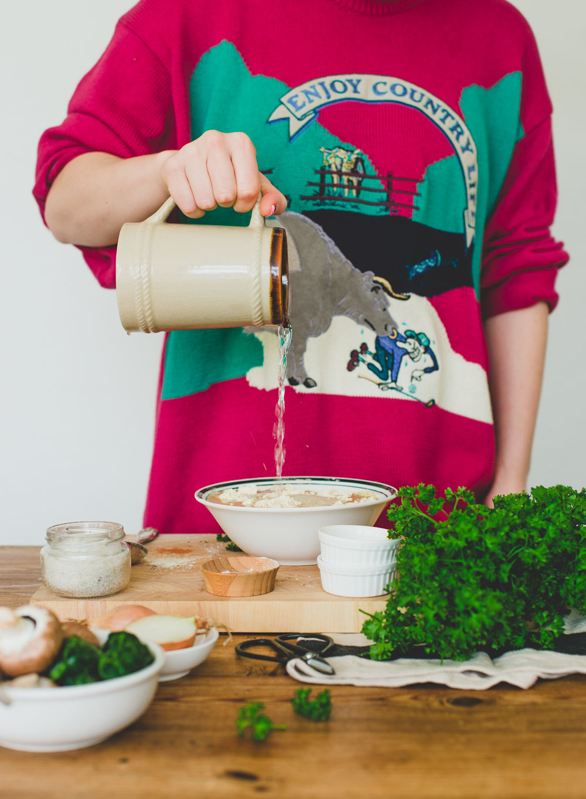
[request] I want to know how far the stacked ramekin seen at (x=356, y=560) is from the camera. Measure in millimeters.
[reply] 1022mm
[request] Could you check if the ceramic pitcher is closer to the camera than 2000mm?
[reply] Yep
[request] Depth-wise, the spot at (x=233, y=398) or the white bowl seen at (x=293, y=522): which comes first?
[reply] The white bowl seen at (x=293, y=522)
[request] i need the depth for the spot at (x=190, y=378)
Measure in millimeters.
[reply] 1371mm
